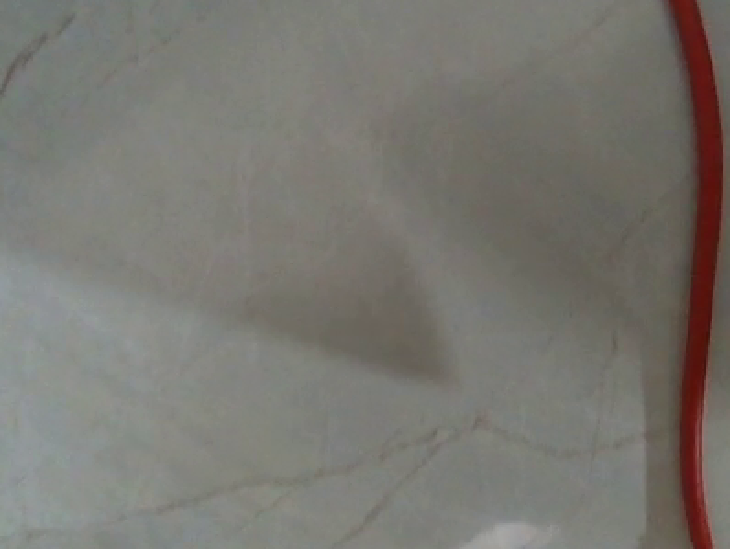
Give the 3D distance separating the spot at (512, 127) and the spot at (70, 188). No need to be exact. Roughly 7 centimeters.
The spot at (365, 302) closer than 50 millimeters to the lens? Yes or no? No.
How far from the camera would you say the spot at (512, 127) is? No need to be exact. Roughly 10 centimeters.
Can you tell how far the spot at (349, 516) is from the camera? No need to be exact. Roughly 11 centimeters.
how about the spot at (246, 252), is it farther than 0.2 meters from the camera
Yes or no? No.
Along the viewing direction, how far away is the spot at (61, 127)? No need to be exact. Roughly 11 centimeters.
